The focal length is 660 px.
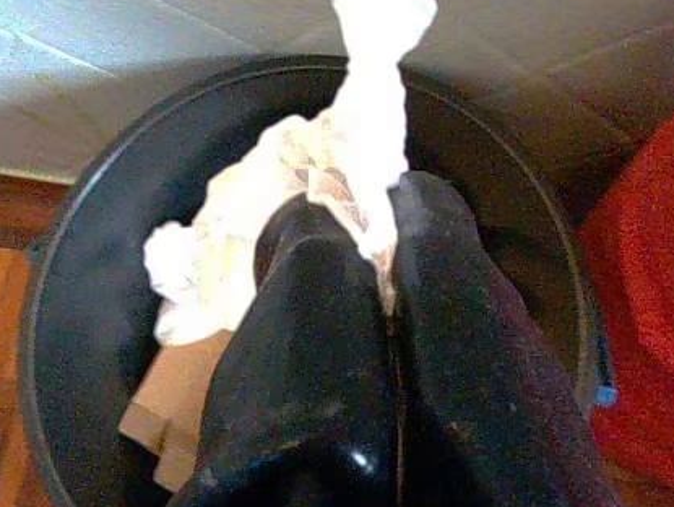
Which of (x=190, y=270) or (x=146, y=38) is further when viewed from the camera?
(x=190, y=270)

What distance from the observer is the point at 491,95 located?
1.262ft

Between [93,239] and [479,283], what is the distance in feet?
1.18

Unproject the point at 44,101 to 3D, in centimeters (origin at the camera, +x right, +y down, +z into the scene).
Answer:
(-20.8, -10.8, 46.7)

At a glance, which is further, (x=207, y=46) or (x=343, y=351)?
(x=207, y=46)

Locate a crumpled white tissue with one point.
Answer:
[379,28]

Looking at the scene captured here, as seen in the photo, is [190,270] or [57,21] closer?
[57,21]

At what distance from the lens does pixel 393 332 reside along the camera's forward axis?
6.9cm

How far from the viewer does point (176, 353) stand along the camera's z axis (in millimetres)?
457

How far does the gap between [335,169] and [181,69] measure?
0.34 m

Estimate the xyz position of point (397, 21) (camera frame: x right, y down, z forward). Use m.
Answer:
(0.008, -0.032, 0.088)

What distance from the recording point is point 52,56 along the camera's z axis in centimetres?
39.4

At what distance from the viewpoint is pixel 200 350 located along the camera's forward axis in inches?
18.03

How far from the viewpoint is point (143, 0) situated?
31.9cm

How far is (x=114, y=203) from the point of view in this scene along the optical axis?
0.39 m

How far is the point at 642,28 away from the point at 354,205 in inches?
11.41

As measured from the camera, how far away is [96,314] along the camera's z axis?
41.2 centimetres

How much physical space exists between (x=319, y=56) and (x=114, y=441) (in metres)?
0.25
